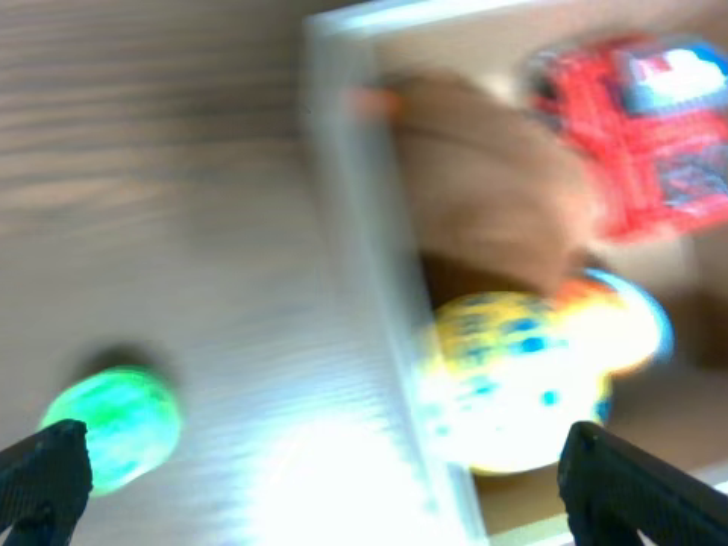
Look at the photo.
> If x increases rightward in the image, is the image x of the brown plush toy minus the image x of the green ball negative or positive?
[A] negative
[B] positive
[B]
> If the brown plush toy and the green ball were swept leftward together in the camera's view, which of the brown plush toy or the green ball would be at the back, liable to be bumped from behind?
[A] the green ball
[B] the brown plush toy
[B]
